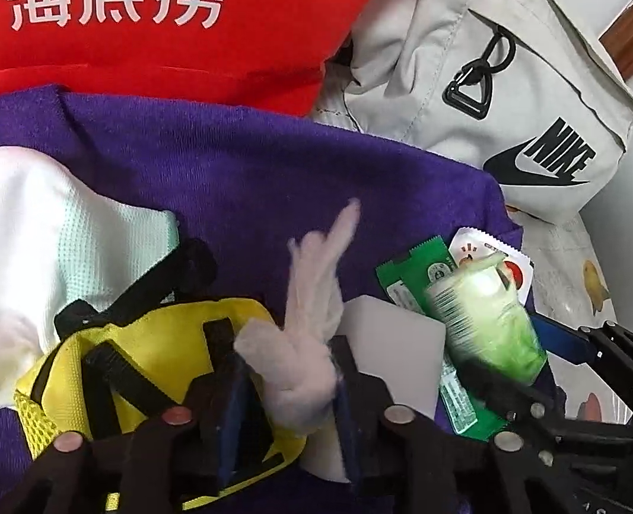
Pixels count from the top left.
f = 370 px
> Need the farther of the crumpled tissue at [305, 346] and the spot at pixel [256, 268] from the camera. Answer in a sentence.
Of the crumpled tissue at [305, 346] and the spot at pixel [256, 268], the more distant from the viewpoint is the spot at pixel [256, 268].
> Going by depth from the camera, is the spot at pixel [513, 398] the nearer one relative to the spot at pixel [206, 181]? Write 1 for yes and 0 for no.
1
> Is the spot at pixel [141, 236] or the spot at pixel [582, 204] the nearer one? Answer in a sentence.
In this photo, of the spot at pixel [141, 236] and the spot at pixel [582, 204], the one closer to the camera is the spot at pixel [141, 236].
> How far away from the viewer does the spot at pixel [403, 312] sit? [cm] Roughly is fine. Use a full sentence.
The distance between the camera and the spot at pixel [403, 312] comes out to 16 centimetres.
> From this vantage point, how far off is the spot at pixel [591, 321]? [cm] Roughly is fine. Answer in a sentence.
The estimated depth of the spot at pixel [591, 321] from the camera is 31 centimetres.
